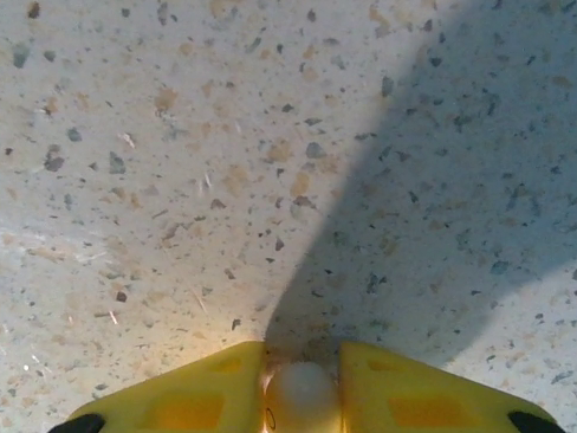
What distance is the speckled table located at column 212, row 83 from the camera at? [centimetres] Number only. 7.2
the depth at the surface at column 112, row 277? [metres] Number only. 0.084
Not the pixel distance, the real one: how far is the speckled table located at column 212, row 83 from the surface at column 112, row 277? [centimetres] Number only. 3.9
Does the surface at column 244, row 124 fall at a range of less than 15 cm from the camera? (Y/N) Y
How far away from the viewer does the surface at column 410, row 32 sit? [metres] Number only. 0.072
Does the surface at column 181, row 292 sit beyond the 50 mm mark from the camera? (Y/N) Y
